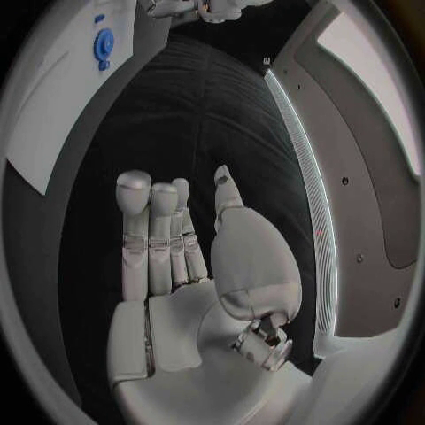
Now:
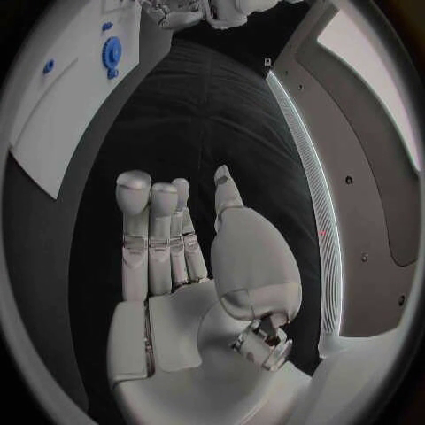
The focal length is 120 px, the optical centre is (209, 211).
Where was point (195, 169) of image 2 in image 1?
[190, 167]
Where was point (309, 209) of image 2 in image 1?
[306, 209]
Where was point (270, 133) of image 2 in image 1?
[268, 132]
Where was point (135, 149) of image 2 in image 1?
[129, 145]
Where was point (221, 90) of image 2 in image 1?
[219, 88]
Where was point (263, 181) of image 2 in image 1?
[260, 181]
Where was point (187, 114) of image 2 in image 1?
[183, 111]
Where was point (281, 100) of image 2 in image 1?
[279, 100]
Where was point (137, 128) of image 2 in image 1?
[133, 124]
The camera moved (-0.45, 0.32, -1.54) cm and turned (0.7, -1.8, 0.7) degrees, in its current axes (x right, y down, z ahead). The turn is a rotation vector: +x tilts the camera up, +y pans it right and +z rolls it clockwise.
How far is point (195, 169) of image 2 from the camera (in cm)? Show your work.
Match in image 1: (190, 167)
Lens distortion: too large to triangulate
Depth ≈ 73.1 cm
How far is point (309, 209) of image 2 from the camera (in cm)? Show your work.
Match in image 1: (306, 209)
Lens distortion: too large to triangulate
Depth ≈ 100.6 cm
